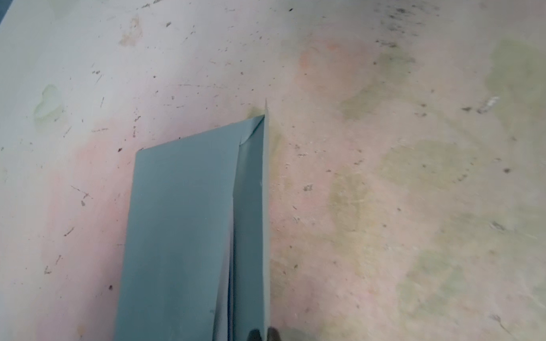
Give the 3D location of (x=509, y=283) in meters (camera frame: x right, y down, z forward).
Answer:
(0.104, 0.047, 0.120)

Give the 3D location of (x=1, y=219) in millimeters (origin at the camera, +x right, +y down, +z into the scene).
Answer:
(-239, 40, 222)

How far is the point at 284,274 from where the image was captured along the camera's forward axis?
0.477 ft

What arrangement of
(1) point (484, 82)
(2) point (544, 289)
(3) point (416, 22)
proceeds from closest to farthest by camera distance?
(2) point (544, 289), (1) point (484, 82), (3) point (416, 22)

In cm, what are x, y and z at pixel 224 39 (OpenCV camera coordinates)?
(-3.8, -9.3, 20.8)

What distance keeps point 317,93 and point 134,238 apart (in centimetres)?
15.1

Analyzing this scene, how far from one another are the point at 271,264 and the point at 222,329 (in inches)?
1.62

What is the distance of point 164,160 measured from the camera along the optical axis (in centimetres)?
18.8

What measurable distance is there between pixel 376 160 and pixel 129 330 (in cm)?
17.6

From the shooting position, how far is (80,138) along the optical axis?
8.71 inches

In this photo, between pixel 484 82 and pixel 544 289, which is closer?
pixel 544 289

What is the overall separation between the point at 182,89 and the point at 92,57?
0.377 feet

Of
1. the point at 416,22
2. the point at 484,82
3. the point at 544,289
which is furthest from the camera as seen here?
the point at 416,22

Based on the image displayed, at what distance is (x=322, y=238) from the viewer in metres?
0.146

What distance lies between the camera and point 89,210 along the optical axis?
197 millimetres

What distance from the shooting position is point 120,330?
160 mm

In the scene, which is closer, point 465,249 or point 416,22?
point 465,249

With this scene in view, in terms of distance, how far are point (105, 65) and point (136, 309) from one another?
0.198m

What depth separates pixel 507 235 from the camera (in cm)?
12.6

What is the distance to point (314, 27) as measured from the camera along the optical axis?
0.616ft

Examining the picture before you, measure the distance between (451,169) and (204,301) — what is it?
0.147 metres

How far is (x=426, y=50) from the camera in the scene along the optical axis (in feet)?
0.530
